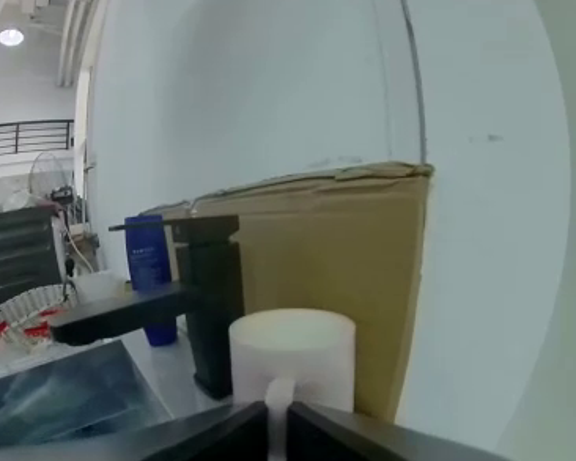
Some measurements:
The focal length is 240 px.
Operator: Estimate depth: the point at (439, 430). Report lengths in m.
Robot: 0.139 metres.
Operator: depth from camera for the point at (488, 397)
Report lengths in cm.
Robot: 11.9 centimetres.
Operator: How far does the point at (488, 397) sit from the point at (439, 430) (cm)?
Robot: 5.7 centimetres.
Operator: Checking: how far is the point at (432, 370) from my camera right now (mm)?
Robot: 152 millimetres.
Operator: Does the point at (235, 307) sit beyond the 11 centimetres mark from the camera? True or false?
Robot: True.
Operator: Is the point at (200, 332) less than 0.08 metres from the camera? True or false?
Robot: False.
